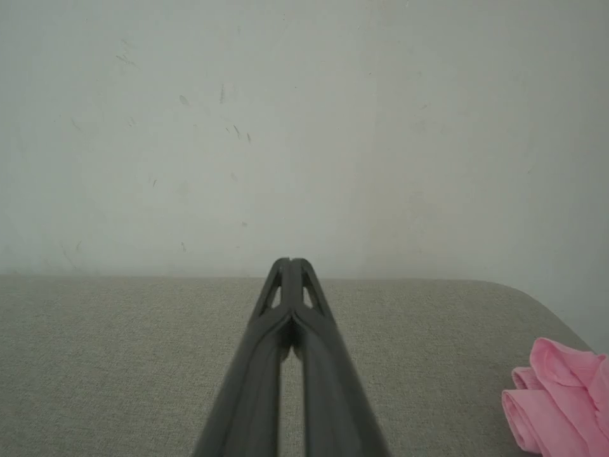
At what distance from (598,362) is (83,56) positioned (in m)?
0.715

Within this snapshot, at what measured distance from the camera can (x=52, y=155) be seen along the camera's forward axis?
1.742ft

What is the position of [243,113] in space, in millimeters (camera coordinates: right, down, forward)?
(-98, -183, 494)

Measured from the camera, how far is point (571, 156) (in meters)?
0.487

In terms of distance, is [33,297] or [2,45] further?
[2,45]

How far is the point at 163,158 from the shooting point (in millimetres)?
528

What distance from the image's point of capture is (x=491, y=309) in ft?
1.185

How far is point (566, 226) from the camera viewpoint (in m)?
0.526

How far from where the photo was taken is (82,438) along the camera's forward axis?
22.1 centimetres

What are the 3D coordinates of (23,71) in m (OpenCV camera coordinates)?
(-0.457, -0.256, 0.472)

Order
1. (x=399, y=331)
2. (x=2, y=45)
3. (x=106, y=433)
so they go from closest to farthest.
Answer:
1. (x=106, y=433)
2. (x=399, y=331)
3. (x=2, y=45)

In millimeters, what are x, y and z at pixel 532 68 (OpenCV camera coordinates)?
(330, -232, 450)

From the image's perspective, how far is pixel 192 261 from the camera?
2.015 ft

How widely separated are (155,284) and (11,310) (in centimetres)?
16.8

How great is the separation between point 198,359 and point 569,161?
1.956ft

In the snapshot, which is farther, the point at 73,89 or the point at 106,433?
the point at 73,89

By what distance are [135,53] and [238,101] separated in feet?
0.557

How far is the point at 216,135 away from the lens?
51.0cm

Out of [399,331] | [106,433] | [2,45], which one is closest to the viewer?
[106,433]

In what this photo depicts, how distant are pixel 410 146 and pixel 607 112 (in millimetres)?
292

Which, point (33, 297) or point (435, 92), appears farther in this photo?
point (435, 92)

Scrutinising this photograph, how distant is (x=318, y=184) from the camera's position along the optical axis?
1.756 feet

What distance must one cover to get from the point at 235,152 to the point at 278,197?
10.4 cm
